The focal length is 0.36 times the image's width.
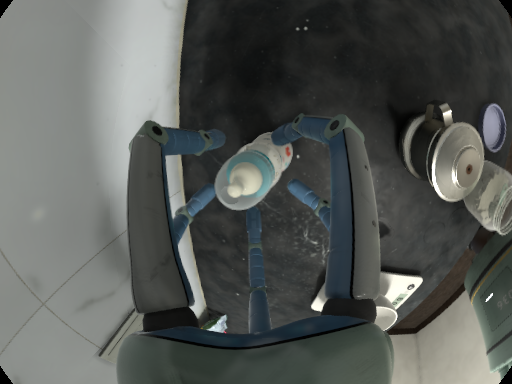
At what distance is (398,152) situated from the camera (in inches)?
7.84

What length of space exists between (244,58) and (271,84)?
5.6 centimetres

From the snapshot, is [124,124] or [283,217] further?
[283,217]

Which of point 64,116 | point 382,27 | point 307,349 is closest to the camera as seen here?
point 307,349

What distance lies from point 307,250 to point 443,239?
0.910ft

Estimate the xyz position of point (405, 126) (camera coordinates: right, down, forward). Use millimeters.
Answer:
(186, -81, 169)

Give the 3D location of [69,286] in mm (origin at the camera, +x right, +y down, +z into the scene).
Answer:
(-228, 116, 124)

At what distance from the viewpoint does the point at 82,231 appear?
0.493 feet

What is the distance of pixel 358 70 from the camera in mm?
174

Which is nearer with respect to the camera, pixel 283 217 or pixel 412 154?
pixel 412 154

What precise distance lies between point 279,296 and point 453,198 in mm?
409

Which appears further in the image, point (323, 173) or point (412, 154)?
point (323, 173)

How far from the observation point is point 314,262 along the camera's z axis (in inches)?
12.74

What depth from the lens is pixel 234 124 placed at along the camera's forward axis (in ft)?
0.852

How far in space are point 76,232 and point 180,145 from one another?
193 millimetres

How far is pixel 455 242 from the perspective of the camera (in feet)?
0.668

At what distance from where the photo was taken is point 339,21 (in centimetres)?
15.0

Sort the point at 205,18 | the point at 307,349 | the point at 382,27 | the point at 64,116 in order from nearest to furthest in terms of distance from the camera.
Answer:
the point at 307,349, the point at 64,116, the point at 382,27, the point at 205,18

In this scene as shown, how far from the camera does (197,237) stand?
39.7 cm

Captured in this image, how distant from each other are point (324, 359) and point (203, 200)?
6.16 inches

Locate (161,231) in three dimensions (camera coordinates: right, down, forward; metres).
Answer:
(-0.025, 0.011, 0.045)

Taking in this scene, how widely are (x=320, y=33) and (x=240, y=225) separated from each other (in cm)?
33.3

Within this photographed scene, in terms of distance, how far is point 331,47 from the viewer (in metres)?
0.172
